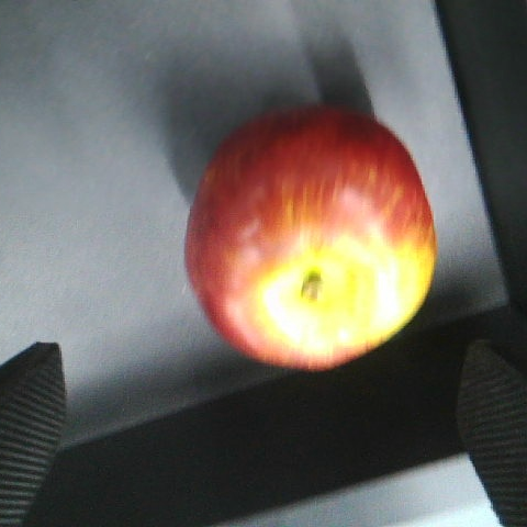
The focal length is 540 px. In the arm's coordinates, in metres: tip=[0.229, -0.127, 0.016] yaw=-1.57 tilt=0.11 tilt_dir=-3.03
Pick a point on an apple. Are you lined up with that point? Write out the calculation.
Apple: at (310, 244)
Where the gripper would land: (262, 316)
Gap right in the picture ≈ 0.012 m
Gap up in the picture ≈ 0.021 m
Picture right, in the arm's axes = (cos(yaw), sin(yaw)) = (cos(-1.57), sin(-1.57)) = (0.001, -1.000)
Picture up, in the arm's axes = (-sin(yaw), cos(yaw)) = (1.000, 0.001)
Move = gap right × picture right + gap up × picture up = 0.012 × (0.001, -1.000) + 0.021 × (1.000, 0.001) = (0.021, -0.012) m
Goal = tip + move = (0.229, -0.127) + (0.021, -0.012) = (0.250, -0.139) m
Distance to move = √(0.021² + (-0.012)²) = 0.024 m
Lined up (within 0.02 m)? 0.024 ≥ 0.02, so no
